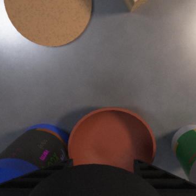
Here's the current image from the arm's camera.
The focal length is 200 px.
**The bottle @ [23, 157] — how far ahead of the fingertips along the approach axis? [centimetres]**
That'd be 3.2 centimetres.

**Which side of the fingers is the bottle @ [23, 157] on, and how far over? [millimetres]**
Roughly 74 millimetres left.

